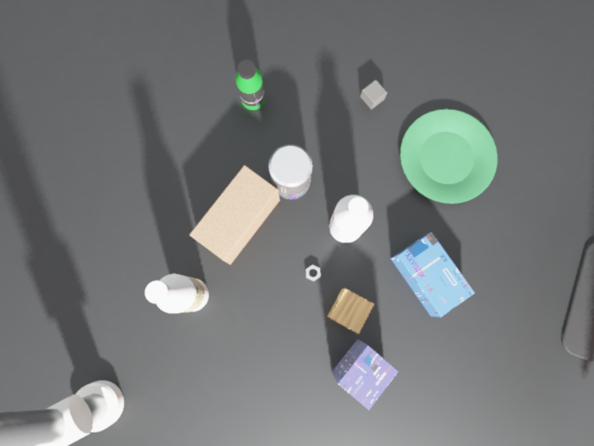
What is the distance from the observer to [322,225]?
0.916 metres

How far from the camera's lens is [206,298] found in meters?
0.878

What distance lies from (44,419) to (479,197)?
79.8 cm

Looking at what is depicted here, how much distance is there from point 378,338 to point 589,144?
565 millimetres

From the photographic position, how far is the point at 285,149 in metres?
0.825

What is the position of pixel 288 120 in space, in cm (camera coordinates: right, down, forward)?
(-1.6, -20.0, 94.9)

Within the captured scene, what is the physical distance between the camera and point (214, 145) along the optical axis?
3.086 feet

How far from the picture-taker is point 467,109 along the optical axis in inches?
37.56

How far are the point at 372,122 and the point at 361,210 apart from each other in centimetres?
28.4

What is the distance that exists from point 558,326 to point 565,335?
0.019 metres

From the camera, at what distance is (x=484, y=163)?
924mm

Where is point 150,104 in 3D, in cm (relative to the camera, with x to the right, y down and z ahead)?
(-28.5, -23.1, 95.4)

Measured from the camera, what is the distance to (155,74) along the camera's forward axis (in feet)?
3.163

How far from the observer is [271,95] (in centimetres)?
95.8

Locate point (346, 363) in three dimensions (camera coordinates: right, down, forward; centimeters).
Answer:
(8.3, 23.2, 80.2)

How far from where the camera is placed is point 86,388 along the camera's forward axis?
2.737 ft
